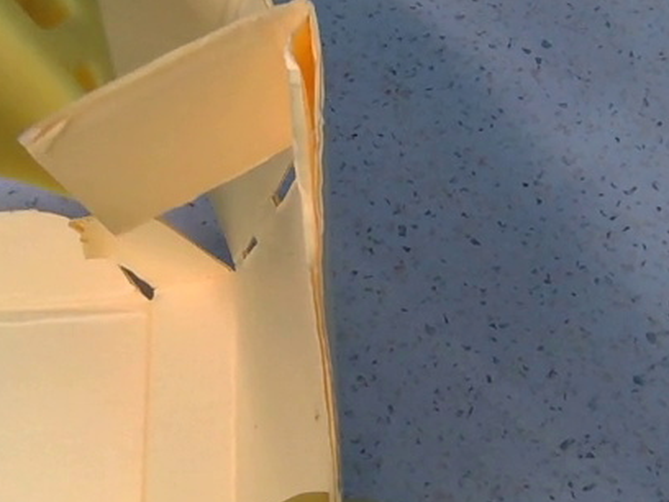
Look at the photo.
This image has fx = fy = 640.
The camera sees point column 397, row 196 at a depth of 26 cm.
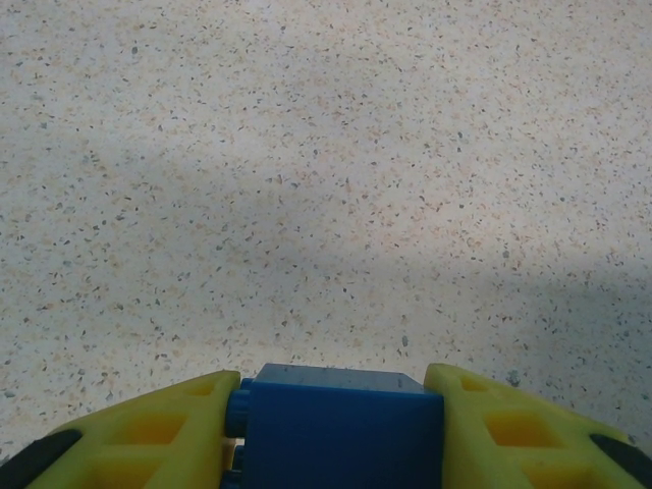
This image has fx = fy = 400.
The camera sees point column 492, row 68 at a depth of 29 cm.
